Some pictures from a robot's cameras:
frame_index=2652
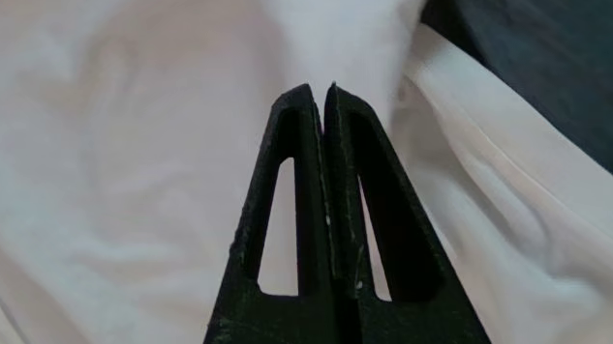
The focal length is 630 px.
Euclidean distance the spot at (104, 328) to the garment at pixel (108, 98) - 113 mm.
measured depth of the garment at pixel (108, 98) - 297 mm.
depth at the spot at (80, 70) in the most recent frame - 299 mm.
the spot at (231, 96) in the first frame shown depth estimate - 278 mm.
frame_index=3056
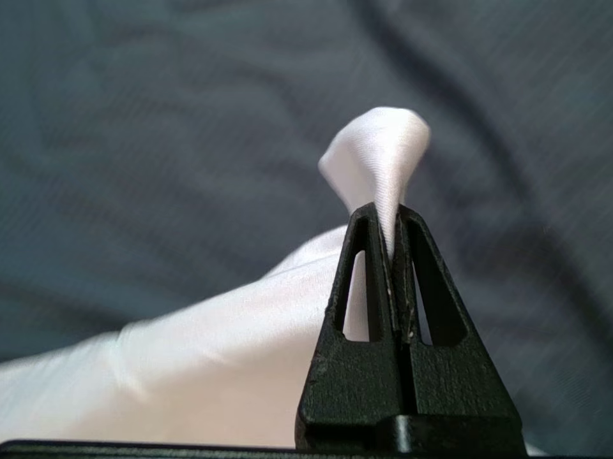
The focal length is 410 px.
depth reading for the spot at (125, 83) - 306 mm.
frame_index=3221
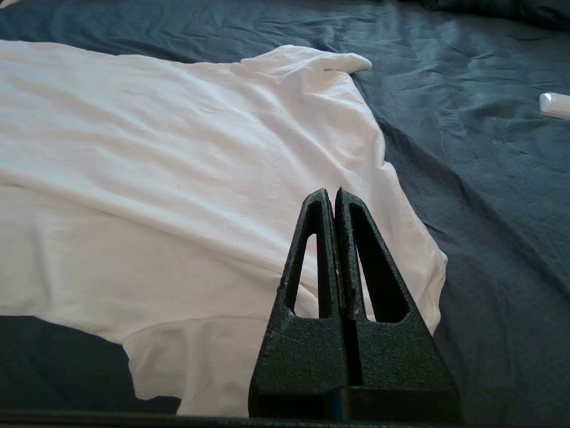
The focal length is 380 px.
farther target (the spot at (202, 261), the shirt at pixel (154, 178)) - The shirt at pixel (154, 178).
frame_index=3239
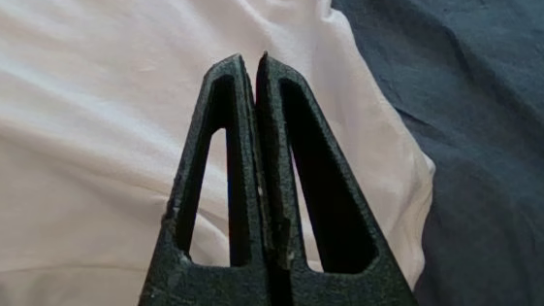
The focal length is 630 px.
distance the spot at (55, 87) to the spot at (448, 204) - 214 mm.
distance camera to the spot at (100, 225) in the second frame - 288 mm.
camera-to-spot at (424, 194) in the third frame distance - 382 mm.
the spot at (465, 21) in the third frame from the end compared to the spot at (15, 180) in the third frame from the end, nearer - The spot at (465, 21) in the third frame from the end.
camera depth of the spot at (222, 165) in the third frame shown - 397 mm.
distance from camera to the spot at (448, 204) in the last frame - 330 mm.
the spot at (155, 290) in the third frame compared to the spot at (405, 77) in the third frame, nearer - The spot at (155, 290) in the third frame.
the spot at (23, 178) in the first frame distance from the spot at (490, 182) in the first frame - 226 mm.
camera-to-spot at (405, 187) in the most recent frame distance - 308 mm.
